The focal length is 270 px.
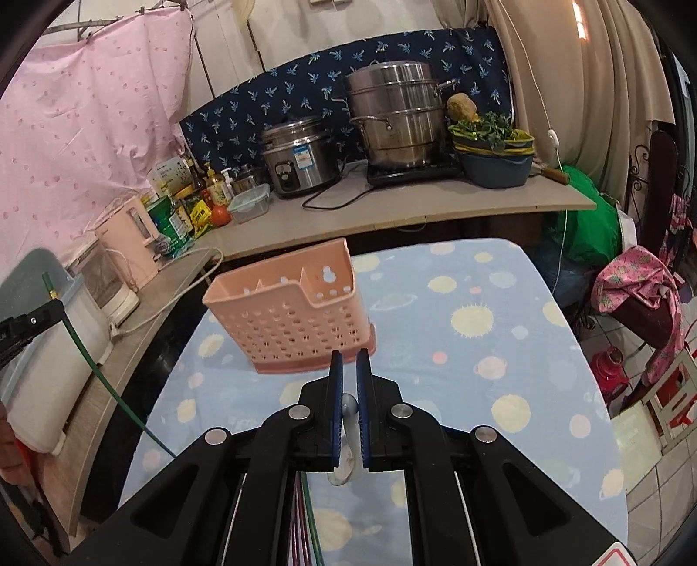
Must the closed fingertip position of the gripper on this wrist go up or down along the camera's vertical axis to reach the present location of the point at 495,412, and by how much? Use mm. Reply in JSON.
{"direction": "down", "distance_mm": 92}

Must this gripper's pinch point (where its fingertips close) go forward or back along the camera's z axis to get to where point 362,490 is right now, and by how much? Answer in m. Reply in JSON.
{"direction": "forward", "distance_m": 0.089}

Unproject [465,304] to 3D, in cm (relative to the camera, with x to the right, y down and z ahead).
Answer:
(16.9, 1.8, 37.2)

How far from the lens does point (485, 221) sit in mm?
660

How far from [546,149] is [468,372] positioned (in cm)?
96.0

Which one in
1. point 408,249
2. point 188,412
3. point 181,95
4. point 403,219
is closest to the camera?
point 188,412

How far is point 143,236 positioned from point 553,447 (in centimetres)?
98.5

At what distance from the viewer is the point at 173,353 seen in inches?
24.26

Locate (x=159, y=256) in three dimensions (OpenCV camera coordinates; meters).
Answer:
(-0.581, -0.111, 0.669)

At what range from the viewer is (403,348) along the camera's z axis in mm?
346

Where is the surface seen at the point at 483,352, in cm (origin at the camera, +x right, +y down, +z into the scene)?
(16.5, 7.5, 30.2)

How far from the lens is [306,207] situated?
2.506ft

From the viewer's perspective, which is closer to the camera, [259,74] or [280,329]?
[280,329]

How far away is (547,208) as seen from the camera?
19.51 inches

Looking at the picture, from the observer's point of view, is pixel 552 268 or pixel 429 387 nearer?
pixel 429 387

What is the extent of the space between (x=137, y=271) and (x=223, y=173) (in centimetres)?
63.3

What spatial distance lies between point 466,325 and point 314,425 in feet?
1.04

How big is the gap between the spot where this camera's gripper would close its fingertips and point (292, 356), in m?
0.24

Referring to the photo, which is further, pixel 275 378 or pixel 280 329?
pixel 275 378

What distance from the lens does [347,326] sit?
321 mm

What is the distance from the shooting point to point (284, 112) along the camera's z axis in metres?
0.91

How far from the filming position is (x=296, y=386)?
0.34 m

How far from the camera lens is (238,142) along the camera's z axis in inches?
39.84

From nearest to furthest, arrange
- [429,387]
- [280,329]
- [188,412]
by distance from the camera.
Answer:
[429,387]
[280,329]
[188,412]

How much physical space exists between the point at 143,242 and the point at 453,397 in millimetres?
847

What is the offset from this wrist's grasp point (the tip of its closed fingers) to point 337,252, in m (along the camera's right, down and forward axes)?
(-0.016, -0.084, 0.187)

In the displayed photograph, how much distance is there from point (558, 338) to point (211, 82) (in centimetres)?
153.7
